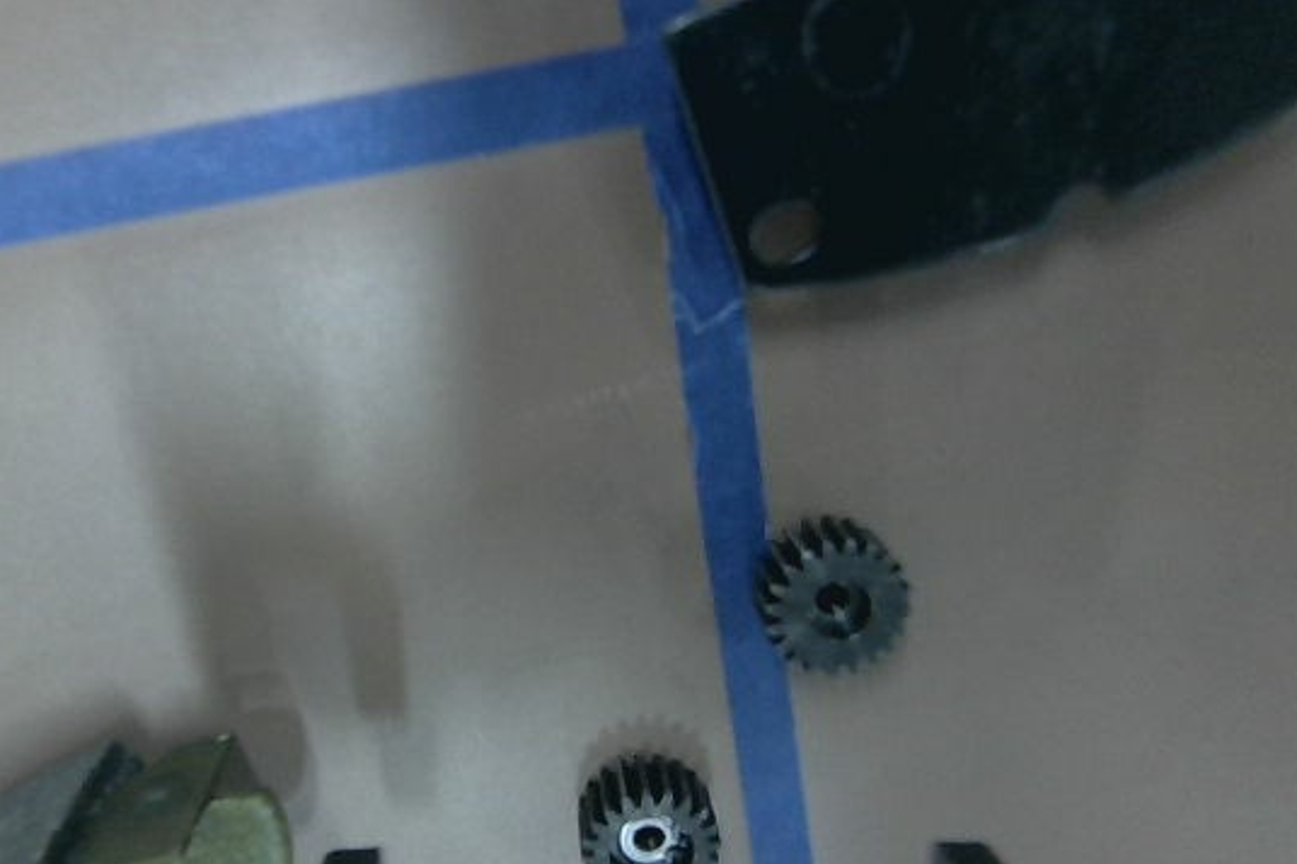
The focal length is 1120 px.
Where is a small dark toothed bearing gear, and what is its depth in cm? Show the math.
Location: (647, 814)
Opposite edges: (581, 830), (717, 830)
Apparent size = 717 − 581 = 136 px
True size ≈ 2.1 cm
Distance = focal length × true size ÷ apparent size = 1120 × 2.1 ÷ 136 = 17.3 cm
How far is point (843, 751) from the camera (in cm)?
18.2
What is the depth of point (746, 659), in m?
0.175
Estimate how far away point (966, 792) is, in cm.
18.6
